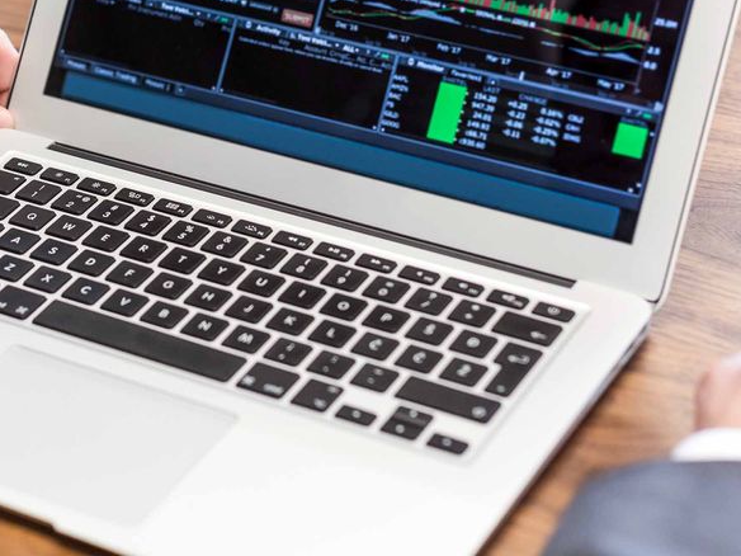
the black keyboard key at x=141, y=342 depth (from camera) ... 95.6 centimeters.
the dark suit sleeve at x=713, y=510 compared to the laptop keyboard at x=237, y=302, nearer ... The dark suit sleeve.
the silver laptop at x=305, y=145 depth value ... 104.4 centimeters.
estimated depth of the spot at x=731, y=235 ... 103.7 centimeters.
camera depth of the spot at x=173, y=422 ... 91.9 centimeters.
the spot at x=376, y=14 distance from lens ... 103.6 centimeters.
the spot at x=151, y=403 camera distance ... 93.0 centimeters.
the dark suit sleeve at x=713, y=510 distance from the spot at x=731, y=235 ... 23.5 centimeters.
